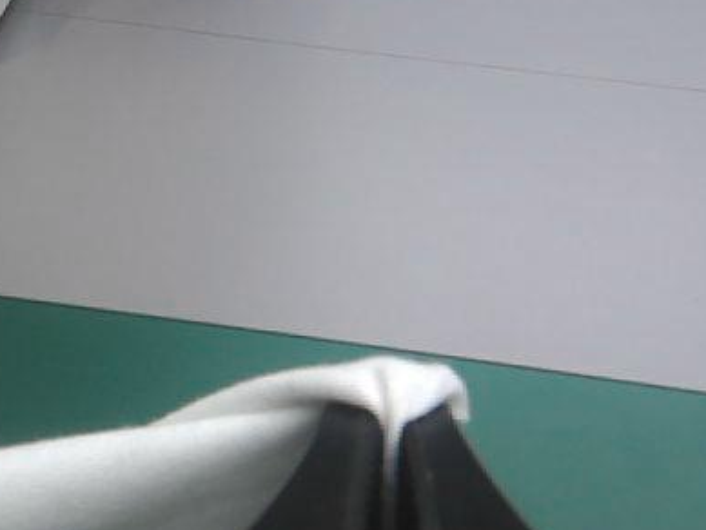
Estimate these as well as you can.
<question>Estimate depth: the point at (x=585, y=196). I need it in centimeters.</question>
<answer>132.0</answer>
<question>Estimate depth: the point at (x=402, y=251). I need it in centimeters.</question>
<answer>123.8</answer>
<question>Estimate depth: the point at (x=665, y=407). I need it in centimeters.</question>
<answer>62.8</answer>
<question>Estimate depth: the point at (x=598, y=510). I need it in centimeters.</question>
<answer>56.7</answer>
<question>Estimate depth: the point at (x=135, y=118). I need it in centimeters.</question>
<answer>150.9</answer>
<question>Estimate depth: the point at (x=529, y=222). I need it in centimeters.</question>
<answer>128.1</answer>
